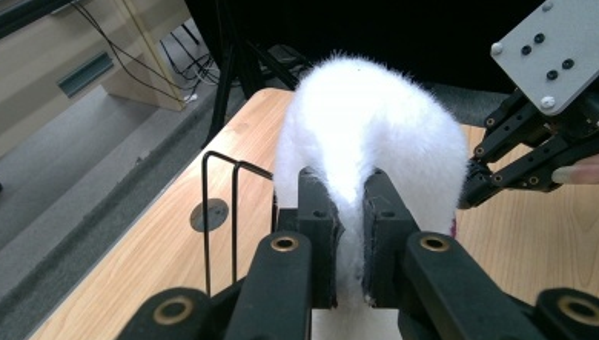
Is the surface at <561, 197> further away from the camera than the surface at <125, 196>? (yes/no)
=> No.
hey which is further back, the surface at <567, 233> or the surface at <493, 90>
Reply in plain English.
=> Of the pair the surface at <567, 233> and the surface at <493, 90>, the one farther out is the surface at <493, 90>.
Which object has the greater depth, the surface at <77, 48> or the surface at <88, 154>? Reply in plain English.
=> Of the surface at <77, 48> and the surface at <88, 154>, the one sitting further away is the surface at <88, 154>.
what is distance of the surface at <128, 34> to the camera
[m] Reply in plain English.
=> The distance between the camera and the surface at <128, 34> comes out to 1.31 m.
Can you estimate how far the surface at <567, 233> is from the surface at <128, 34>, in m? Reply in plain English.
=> Measured in 3D, the distance from the surface at <128, 34> to the surface at <567, 233> is 1.48 m.
